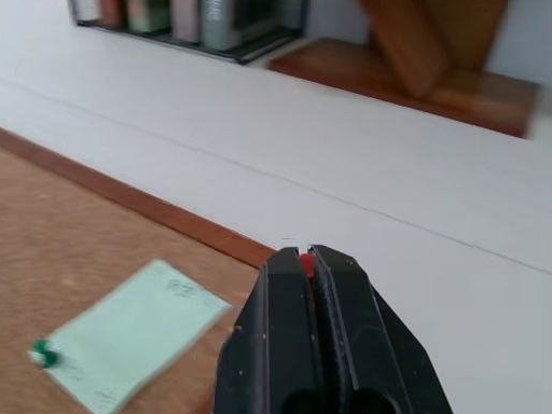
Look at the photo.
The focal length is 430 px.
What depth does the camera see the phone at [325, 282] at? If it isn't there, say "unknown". unknown
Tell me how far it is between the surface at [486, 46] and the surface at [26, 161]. Roughly 0.488 meters.
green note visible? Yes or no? Yes.
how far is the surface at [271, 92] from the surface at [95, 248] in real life Roughly 0.273 meters.
